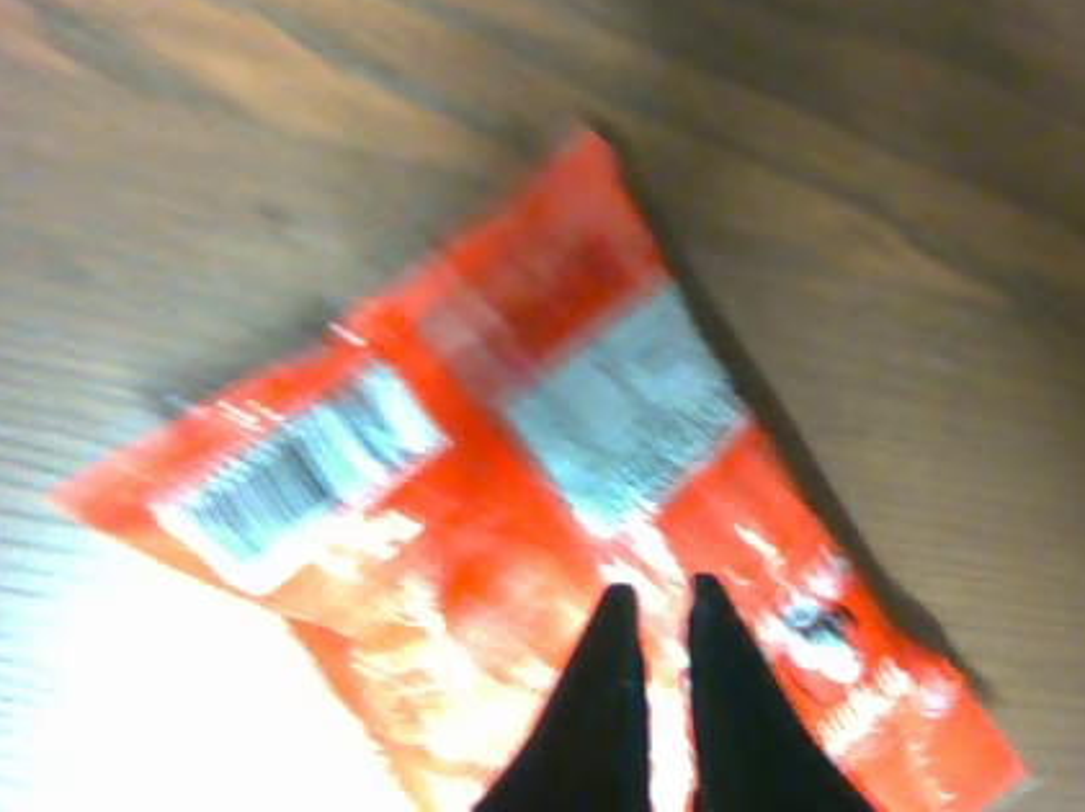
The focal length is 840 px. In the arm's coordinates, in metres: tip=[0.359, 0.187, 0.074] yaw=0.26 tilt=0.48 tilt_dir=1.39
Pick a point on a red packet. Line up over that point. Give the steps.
Red packet: at (506, 454)
Where the gripper would land: (580, 546)
Offset right in the image ~ -0.013 m
Offset up in the image ~ 0.016 m
Image right, in the arm's axes = (cos(yaw), sin(yaw)) = (cos(0.26), sin(0.26)) = (0.966, 0.257)
Image up, in the arm's axes = (-sin(yaw), cos(yaw)) = (-0.257, 0.966)
Move = offset right * image right + offset up * image up = -0.013 * (0.966, 0.257) + 0.016 * (-0.257, 0.966) = (-0.017, 0.012) m
Goal = tip + move = (0.359, 0.187) + (-0.017, 0.012) = (0.342, 0.199) m
Distance to move = sqrt((-0.017)**2 + 0.012**2) = 0.021 m
Lined up before moving (within 0.02 m)? 0.021 >= 0.02, so no
